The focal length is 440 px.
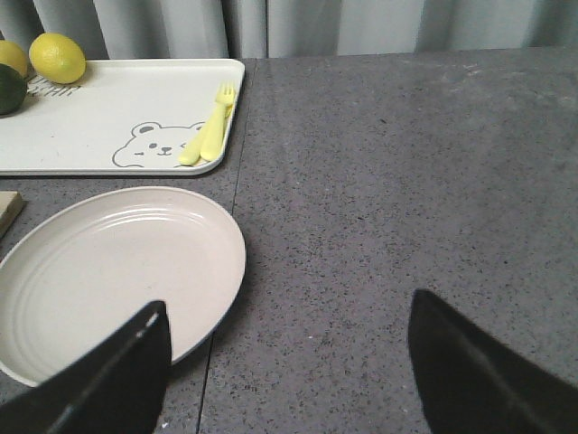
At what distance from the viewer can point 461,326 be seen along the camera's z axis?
9.2cm

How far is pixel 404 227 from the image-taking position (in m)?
0.404

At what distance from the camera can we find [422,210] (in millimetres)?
420

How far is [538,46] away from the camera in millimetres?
686

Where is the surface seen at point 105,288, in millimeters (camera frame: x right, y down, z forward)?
(-148, 67, 366)

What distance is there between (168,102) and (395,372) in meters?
0.444

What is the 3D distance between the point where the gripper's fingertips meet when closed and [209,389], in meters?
0.212

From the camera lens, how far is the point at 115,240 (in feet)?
1.325

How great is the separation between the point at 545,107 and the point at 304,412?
472mm

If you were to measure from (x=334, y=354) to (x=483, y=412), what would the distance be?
0.247m

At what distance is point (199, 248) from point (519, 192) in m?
0.308

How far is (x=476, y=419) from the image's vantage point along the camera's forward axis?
80 millimetres

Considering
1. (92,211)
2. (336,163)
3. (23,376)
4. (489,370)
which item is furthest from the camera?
(336,163)

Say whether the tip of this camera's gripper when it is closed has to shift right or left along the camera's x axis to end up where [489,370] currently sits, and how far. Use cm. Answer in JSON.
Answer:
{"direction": "right", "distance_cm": 3.2}

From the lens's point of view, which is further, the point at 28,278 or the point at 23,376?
the point at 28,278

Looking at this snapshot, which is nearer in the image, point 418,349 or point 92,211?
point 418,349

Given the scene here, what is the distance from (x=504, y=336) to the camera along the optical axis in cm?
31.9

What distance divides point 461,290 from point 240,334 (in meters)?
0.175

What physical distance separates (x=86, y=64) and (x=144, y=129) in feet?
0.589

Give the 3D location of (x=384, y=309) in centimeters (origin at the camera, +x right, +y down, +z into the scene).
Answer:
(7.5, 7.8, 34.0)

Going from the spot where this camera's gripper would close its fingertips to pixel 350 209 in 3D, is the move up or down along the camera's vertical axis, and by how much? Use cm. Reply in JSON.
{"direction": "up", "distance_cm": 2.9}

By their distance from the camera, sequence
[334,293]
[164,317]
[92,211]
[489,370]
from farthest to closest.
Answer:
[92,211], [334,293], [164,317], [489,370]

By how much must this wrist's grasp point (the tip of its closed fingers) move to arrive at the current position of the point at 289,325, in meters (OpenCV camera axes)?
(0.000, 0.057, 0.217)

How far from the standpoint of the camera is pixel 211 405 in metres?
0.292

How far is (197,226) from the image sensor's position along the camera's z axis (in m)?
0.405

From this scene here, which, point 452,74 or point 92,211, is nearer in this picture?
point 92,211

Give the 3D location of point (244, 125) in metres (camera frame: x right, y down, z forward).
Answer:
(-0.051, -0.100, 0.546)
